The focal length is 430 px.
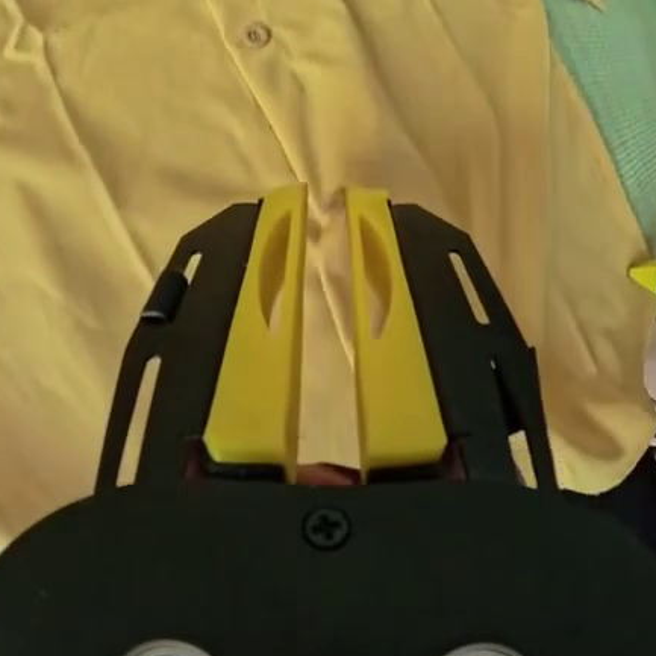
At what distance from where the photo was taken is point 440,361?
3.13 inches

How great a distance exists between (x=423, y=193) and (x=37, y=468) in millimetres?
251

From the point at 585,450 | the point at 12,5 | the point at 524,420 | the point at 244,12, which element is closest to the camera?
the point at 524,420

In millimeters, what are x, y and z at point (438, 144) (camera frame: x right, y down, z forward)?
(73, -116, 252)

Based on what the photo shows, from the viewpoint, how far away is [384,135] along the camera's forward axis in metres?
0.23

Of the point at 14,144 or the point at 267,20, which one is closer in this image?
the point at 14,144

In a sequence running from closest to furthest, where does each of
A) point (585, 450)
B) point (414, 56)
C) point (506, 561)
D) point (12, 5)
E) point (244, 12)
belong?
point (506, 561) < point (12, 5) < point (244, 12) < point (414, 56) < point (585, 450)

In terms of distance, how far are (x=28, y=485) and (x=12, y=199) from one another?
0.415 feet

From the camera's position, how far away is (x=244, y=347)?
81mm

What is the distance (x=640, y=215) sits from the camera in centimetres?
38.6

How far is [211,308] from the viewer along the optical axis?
3.40 inches

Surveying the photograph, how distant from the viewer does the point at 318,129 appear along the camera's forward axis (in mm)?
215

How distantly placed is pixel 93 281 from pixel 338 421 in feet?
0.45

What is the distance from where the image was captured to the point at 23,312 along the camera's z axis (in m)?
0.16

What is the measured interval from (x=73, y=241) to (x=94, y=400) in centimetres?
7.1

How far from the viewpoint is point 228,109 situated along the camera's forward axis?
0.630 ft

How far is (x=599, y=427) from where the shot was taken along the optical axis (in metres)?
0.31

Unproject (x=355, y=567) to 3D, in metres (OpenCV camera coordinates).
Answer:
(0.003, 0.032, 0.053)

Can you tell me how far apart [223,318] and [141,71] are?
16.4 cm

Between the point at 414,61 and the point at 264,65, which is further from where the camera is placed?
the point at 414,61

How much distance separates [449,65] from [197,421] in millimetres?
293

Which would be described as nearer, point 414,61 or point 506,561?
point 506,561

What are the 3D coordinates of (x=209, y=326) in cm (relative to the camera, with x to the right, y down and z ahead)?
(-2.3, 0.0, 8.4)
